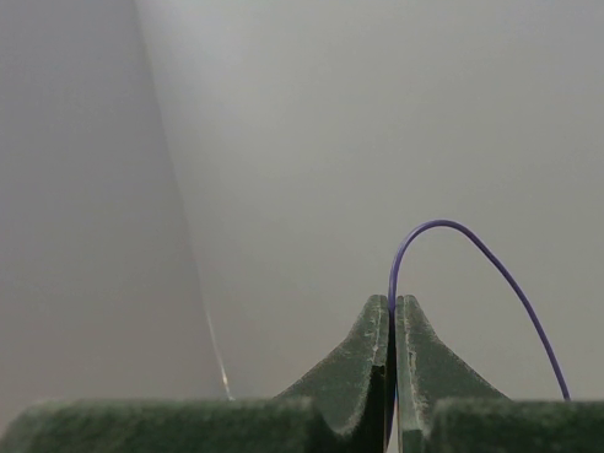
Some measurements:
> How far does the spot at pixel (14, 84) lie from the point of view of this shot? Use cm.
The spot at pixel (14, 84) lies at roughly 78.4cm from the camera.
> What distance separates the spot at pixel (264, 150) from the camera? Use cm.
Looking through the camera, the spot at pixel (264, 150) is about 81.2cm away.
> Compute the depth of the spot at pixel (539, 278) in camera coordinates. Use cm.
From the viewpoint of this photo, the spot at pixel (539, 278) is 60.0cm away.
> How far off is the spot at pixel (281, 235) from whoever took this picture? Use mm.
The camera sees the spot at pixel (281, 235) at a depth of 855mm.
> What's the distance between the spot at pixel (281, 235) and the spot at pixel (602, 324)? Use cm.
The distance separating the spot at pixel (281, 235) and the spot at pixel (602, 324) is roughly 48.4cm.
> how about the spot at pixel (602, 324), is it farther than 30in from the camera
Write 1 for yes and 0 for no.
0
